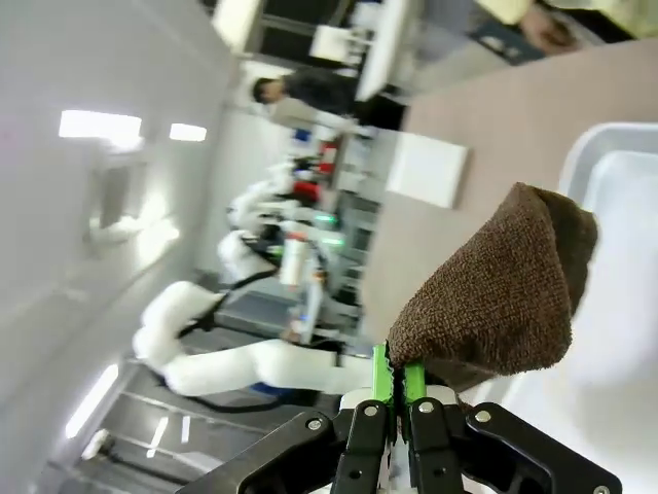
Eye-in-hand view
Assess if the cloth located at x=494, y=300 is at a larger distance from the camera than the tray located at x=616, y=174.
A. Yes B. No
B. No
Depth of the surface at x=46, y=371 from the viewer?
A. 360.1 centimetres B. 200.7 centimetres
B. 200.7 centimetres
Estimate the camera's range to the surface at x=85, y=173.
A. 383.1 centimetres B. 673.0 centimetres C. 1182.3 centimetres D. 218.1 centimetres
D. 218.1 centimetres
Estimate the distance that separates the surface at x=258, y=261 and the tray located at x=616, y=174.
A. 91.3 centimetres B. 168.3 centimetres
A. 91.3 centimetres
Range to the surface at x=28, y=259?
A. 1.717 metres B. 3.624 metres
A. 1.717 metres
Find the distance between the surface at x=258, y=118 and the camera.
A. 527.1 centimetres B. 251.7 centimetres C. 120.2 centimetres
A. 527.1 centimetres
